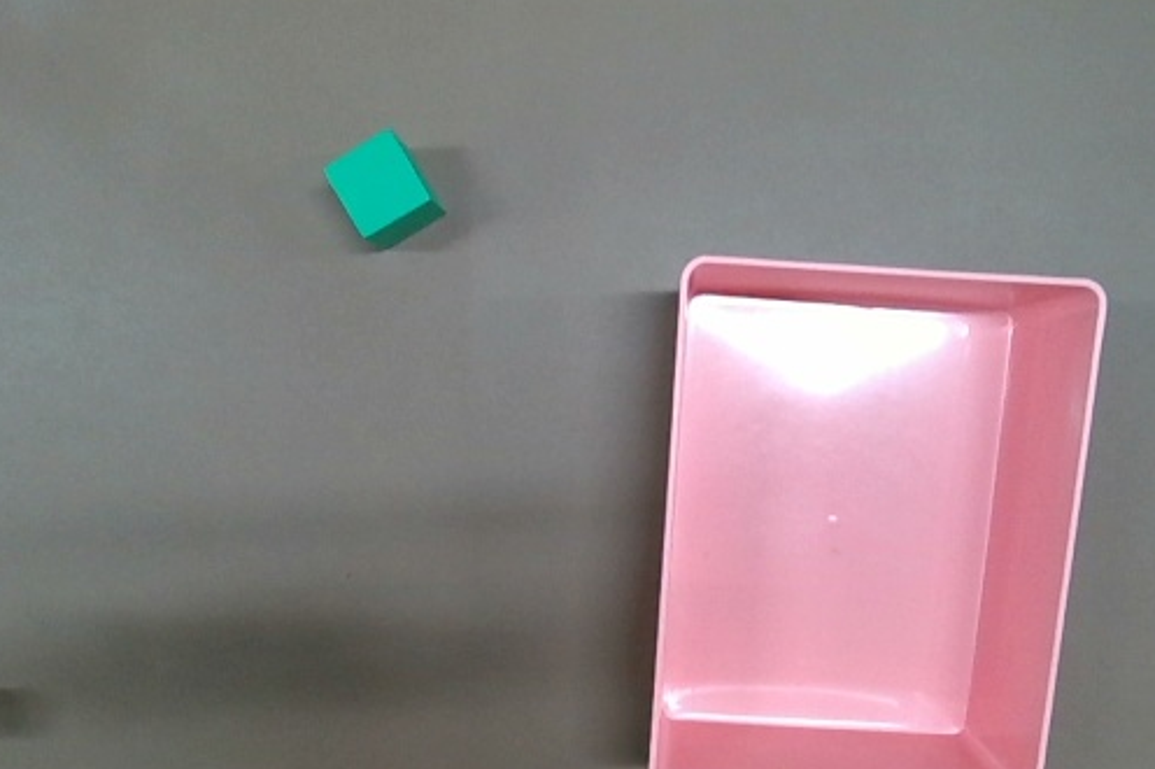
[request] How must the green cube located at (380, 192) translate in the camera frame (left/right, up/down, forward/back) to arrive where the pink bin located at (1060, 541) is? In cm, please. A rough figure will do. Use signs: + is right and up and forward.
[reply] +41, -21, +0
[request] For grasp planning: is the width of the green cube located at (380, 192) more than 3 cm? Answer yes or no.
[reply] yes
